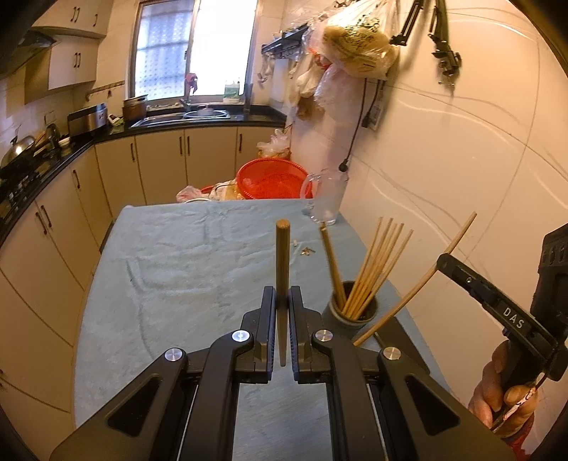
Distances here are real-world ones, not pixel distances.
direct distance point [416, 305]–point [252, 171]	90.5 cm
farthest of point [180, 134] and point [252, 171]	Point [180, 134]
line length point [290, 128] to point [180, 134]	74.6 cm
